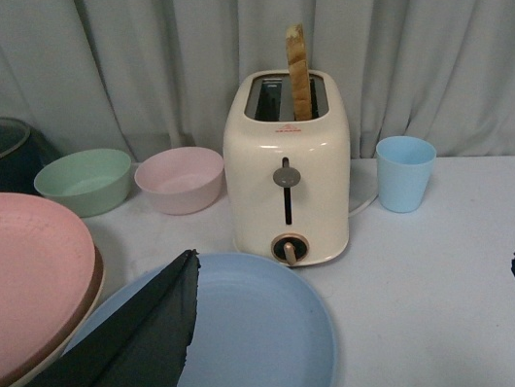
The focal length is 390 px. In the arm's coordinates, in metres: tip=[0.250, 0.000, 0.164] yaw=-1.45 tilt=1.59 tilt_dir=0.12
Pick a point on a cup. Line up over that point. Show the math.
Cup: at (405, 173)
Going straight down, the gripper lands: below the picture
Gap right in the picture ~ 0.107 m
Gap up in the picture ~ 0.338 m
Picture right, in the arm's axes = (cos(yaw), sin(yaw)) = (cos(-1.45), sin(-1.45)) = (0.121, -0.993)
Picture up, in the arm's axes = (-sin(yaw), cos(yaw)) = (0.993, 0.121)
Move = gap right * picture right + gap up * picture up = 0.107 * (0.121, -0.993) + 0.338 * (0.993, 0.121) = (0.349, -0.065) m
Goal = tip + move = (0.250, 0.000) + (0.349, -0.065) = (0.599, -0.065) m
Length of the move = sqrt(0.349**2 + (-0.065)**2) = 0.355 m
Lined up before moving (within 0.02 m)? 0.355 >= 0.02, so no
